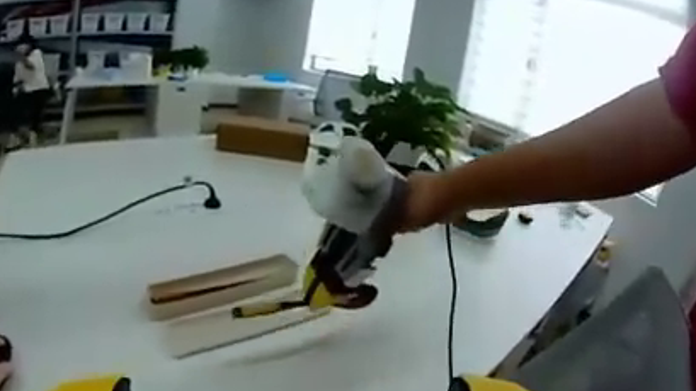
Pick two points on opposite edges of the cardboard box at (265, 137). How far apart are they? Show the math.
True span ≈ 29.4 cm
Opposite edges: (218, 130), (307, 144)
Apparent span = √((307 - 218)² + (144 - 130)²) = 90 px
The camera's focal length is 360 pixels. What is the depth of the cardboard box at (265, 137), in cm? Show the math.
Distance from the camera = focal length · true span / apparent span = 360 · 29.4 / 90 = 117.6 cm
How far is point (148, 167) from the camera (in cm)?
92.0
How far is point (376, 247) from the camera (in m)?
0.35
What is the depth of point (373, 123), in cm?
110.3
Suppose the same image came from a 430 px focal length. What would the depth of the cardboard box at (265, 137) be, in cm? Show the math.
Distance from the camera = focal length · true span / apparent span = 430 · 29.4 / 90 = 140.5 cm
